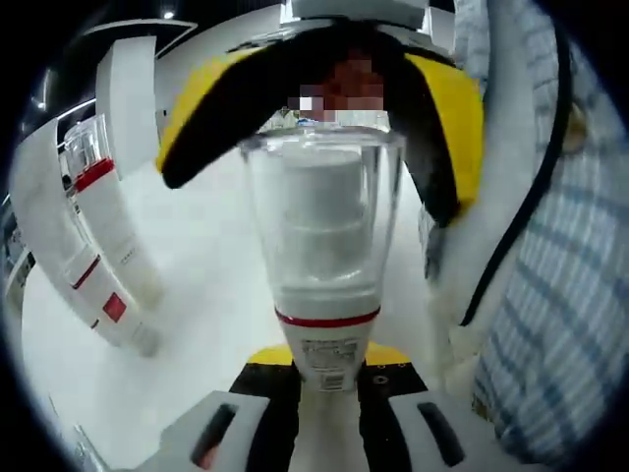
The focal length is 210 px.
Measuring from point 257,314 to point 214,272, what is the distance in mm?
65

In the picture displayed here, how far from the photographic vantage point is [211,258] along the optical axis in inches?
7.32

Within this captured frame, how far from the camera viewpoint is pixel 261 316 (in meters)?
0.139

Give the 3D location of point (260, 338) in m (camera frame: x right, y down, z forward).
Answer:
(-0.042, 0.060, 0.125)

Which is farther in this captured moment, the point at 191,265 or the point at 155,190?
the point at 155,190

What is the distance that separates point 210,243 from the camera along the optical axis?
8.07 inches

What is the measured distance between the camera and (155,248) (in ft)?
0.643

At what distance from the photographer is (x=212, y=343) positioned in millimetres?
117

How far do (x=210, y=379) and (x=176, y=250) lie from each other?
0.160 m

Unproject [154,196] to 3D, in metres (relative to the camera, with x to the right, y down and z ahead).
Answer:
(-0.378, -0.116, 0.337)

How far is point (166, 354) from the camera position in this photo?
10.3 cm

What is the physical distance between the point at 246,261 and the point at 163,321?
3.79 inches

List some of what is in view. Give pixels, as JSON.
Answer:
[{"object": "pump bottle", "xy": [322, 246]}]

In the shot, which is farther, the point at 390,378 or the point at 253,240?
the point at 253,240

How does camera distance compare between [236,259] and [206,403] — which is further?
[236,259]

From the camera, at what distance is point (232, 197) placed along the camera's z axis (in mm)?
298

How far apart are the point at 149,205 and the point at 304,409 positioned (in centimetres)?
43.9

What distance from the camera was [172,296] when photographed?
145 mm
